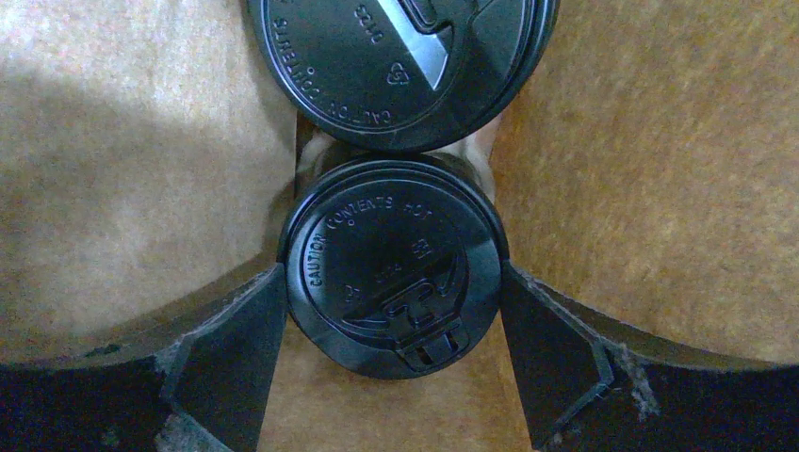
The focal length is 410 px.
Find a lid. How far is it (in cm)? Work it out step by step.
Pixel: (395, 247)
Opposite edges: (391, 160), (396, 378)
Span in the image = √((396 - 391)² + (378 - 160)²) = 218 px
Physical span ≈ 7.7 cm
Distance = focal length · physical span / span in the image = 410 · 7.7 / 218 = 14.5 cm
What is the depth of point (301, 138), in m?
0.157
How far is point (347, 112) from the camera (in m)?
0.122
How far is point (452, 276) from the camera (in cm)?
13.6
